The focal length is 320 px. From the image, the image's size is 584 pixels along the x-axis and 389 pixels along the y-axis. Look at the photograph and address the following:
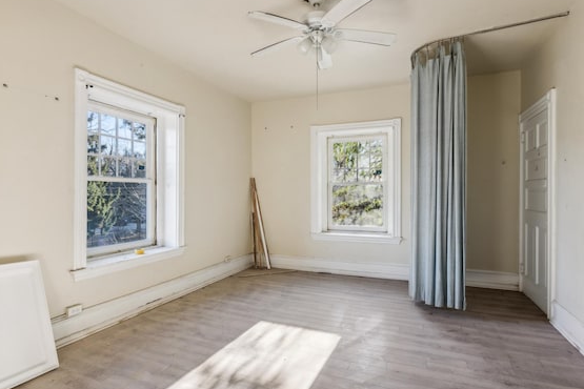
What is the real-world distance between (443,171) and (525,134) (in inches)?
54.6

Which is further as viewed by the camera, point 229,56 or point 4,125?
point 229,56

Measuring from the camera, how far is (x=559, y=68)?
286cm

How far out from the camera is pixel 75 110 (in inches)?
98.8

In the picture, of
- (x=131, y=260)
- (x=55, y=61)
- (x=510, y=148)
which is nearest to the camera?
(x=55, y=61)

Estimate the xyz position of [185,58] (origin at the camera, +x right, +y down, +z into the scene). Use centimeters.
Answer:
(-114, -146, 340)

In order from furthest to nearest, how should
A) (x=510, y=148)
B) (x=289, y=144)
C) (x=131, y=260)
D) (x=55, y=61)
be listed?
(x=289, y=144) → (x=510, y=148) → (x=131, y=260) → (x=55, y=61)

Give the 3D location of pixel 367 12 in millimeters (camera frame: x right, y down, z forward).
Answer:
(604, -1466, 2602)

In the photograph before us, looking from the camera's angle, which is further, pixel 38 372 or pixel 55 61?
pixel 55 61

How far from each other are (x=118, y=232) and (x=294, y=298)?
196 centimetres

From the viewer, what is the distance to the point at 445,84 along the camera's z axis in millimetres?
3111

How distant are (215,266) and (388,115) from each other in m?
3.09

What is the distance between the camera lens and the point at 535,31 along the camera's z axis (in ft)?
9.75

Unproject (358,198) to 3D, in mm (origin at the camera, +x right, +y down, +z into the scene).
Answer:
(959, 51, 4745)

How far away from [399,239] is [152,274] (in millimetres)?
3064

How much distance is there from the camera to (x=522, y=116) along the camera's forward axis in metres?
3.79

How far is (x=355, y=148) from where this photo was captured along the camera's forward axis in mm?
4757

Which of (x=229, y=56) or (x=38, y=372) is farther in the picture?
(x=229, y=56)

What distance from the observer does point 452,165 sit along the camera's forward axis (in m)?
3.10

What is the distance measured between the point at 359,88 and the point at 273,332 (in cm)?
335

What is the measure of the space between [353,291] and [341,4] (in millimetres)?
2975

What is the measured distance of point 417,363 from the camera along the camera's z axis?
7.35 feet

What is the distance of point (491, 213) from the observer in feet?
13.2
